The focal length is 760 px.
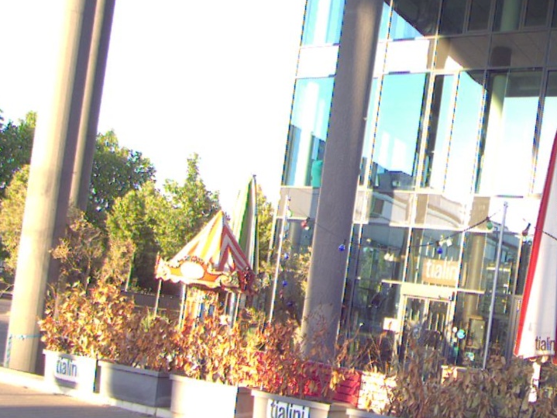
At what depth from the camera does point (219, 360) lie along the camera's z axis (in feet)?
27.7

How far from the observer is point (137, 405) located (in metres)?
9.28

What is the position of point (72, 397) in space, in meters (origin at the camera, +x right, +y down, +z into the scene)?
(-2.60, 2.32, 10.01)

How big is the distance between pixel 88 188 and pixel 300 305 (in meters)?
4.51

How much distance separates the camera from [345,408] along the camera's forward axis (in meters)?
7.65

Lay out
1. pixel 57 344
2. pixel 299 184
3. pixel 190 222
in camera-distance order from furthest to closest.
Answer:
pixel 190 222 > pixel 299 184 > pixel 57 344

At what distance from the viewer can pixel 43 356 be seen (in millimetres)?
12098

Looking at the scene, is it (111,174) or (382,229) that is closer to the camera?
(382,229)

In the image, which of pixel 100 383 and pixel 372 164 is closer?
pixel 100 383

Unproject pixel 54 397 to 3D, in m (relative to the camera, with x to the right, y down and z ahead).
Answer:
(-2.76, 2.29, 9.87)

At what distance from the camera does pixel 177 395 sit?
8.84 metres

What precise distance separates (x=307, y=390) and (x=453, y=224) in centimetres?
913

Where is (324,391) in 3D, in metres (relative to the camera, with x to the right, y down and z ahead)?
(0.48, 1.83, 7.91)

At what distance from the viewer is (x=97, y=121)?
14.8 meters

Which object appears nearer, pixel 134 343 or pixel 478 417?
pixel 478 417

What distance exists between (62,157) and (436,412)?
7613 mm

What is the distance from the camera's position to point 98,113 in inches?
583

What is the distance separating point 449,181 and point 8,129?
215ft

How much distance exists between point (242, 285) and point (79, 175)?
4365 mm

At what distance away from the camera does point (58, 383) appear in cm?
1024

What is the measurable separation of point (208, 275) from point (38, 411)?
3569mm

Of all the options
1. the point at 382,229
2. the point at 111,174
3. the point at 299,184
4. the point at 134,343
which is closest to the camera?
the point at 134,343

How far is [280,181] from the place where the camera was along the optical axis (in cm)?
1998
